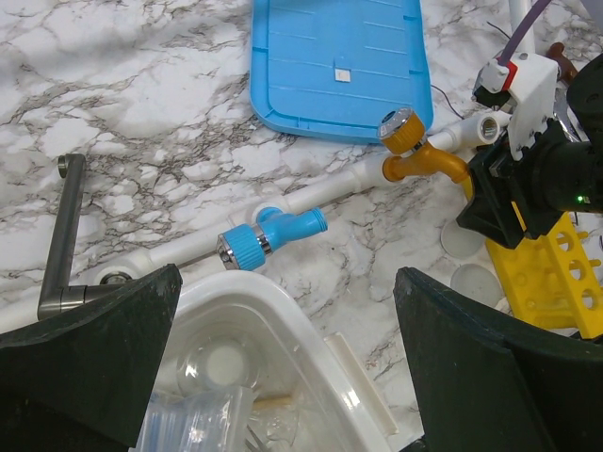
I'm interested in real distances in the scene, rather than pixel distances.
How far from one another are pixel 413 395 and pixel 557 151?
0.281 m

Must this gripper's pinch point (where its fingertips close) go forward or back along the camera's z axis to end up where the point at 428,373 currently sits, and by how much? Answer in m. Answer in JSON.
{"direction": "back", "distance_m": 0.038}

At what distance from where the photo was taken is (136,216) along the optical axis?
0.391 metres

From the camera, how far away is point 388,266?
43.6 centimetres

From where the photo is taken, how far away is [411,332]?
0.126 meters

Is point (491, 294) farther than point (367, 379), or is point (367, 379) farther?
point (491, 294)

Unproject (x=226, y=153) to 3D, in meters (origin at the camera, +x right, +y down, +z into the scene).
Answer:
(-0.090, -0.090, 0.430)

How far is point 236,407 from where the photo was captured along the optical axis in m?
0.258

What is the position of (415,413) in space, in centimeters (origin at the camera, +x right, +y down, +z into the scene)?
(12.2, 20.0, 39.9)

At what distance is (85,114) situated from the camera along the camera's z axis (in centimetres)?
40.7

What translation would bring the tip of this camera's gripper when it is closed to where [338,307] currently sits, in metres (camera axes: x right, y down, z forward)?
(0.045, 0.067, 0.262)

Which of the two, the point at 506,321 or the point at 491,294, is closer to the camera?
the point at 506,321

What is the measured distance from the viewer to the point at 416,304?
12.0cm

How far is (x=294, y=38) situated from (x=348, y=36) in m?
0.077

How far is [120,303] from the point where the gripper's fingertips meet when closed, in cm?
6.5

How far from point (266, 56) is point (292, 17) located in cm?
7.7

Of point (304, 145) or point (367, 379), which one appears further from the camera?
point (304, 145)

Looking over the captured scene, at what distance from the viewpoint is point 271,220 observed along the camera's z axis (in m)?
0.296

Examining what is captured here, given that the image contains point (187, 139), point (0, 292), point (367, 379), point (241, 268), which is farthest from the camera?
point (187, 139)

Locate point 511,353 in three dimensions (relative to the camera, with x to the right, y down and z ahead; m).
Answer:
(0.038, 0.023, 0.067)

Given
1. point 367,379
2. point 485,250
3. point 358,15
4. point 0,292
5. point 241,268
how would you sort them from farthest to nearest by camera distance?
point 358,15 → point 485,250 → point 0,292 → point 241,268 → point 367,379

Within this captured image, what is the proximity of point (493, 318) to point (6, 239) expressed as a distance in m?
0.433

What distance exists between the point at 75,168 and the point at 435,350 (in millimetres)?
378

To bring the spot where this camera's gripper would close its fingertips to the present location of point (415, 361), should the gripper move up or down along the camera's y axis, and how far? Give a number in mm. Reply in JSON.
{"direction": "down", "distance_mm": 25}

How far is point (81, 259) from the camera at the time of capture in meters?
0.369

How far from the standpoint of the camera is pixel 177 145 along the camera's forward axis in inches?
16.54

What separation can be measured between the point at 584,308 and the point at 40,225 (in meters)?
0.556
